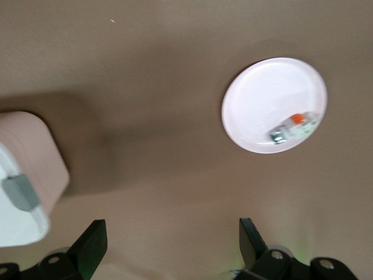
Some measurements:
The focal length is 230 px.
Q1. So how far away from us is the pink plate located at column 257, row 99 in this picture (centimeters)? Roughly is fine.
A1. 43 centimeters.

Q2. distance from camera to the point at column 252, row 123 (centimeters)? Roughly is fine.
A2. 45 centimeters.

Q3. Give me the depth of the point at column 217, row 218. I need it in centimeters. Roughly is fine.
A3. 58 centimeters.

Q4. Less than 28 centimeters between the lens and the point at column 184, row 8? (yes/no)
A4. No.

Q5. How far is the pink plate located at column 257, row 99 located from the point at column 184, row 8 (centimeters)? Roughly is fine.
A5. 20 centimeters.

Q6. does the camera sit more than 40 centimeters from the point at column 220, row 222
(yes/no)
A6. Yes.

